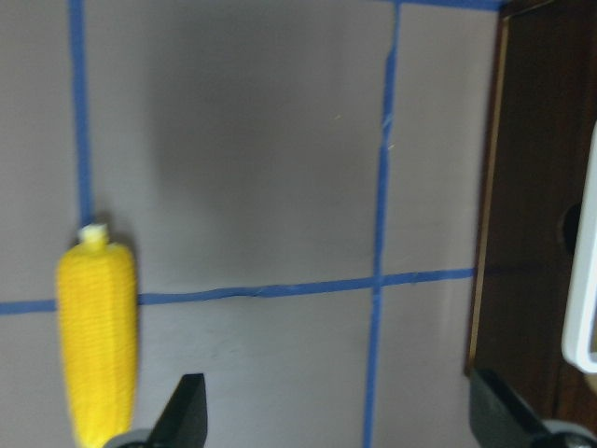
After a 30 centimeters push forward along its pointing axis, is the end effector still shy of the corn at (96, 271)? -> No.
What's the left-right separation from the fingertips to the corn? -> 15.2 centimeters to the left.
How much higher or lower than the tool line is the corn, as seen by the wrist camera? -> 1.1 centimeters up.
